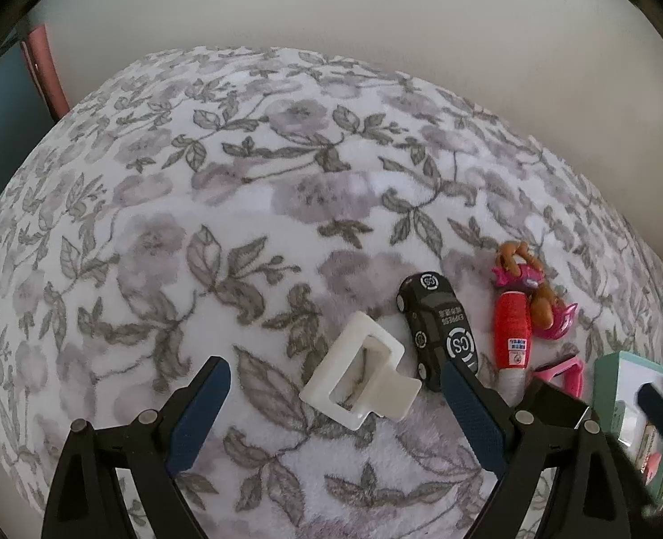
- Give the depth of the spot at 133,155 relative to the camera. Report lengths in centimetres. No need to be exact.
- 21 centimetres
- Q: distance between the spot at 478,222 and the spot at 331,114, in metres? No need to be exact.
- 0.17 metres
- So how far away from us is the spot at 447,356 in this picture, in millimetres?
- 127 millimetres
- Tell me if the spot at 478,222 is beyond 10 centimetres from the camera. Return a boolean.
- true
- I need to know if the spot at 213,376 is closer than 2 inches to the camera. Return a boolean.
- false
